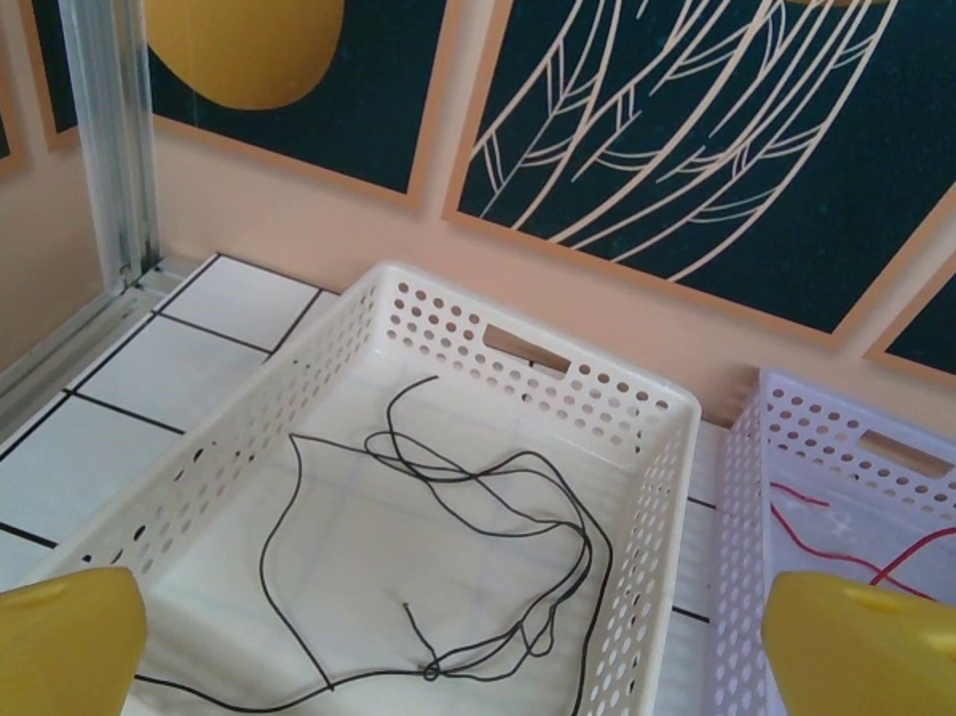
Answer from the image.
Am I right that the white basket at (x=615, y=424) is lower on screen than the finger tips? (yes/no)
No.
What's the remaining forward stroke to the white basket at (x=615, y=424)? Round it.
0.34 metres.
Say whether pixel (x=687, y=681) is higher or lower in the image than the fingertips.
Lower.
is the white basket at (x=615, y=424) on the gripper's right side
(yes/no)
Yes.
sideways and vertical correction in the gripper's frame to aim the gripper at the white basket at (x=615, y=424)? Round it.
0.12 metres to the right and 0.17 metres down.
